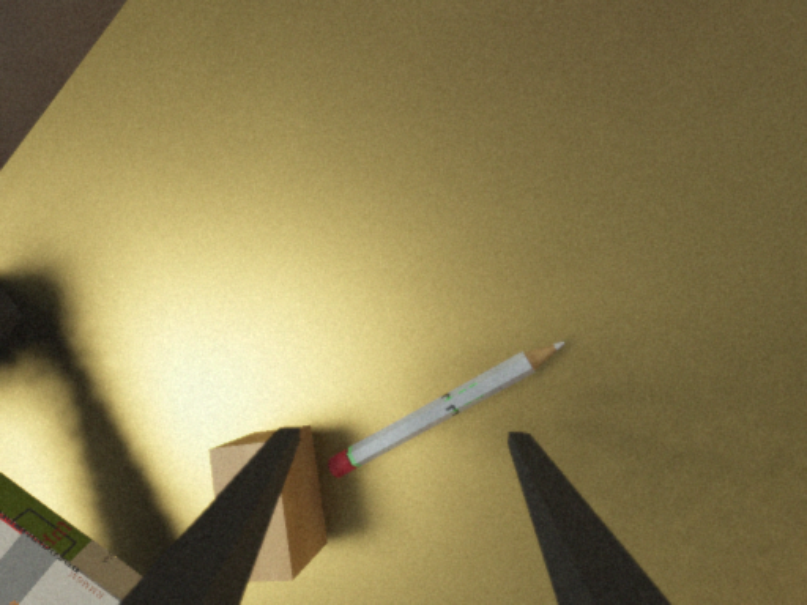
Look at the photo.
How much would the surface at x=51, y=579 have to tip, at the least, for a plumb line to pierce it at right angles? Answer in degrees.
19
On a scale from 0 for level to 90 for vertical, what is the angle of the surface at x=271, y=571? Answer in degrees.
0
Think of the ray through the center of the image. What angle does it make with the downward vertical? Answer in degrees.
15
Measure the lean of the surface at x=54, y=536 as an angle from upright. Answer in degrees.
0
